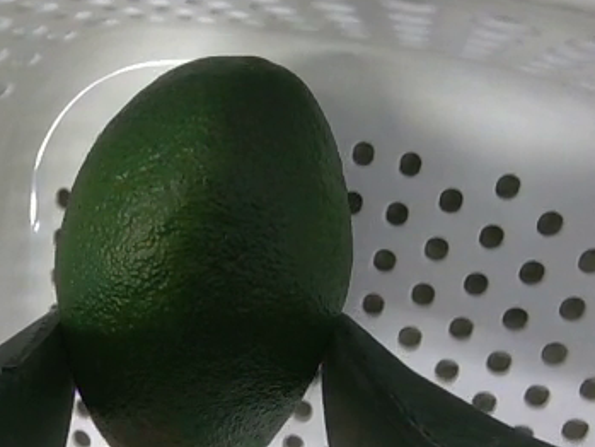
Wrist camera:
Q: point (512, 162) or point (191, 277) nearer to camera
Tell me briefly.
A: From the camera's viewpoint, the closer of point (512, 162) and point (191, 277) is point (191, 277).
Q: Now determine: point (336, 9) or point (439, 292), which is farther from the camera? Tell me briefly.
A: Between point (336, 9) and point (439, 292), the greater distance from the camera belongs to point (439, 292).
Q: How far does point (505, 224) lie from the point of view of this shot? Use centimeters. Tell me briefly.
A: The z-distance from the camera to point (505, 224) is 15.4 centimetres.
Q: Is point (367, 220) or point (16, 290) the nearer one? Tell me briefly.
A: Between point (16, 290) and point (367, 220), the nearer to the camera turns out to be point (367, 220).
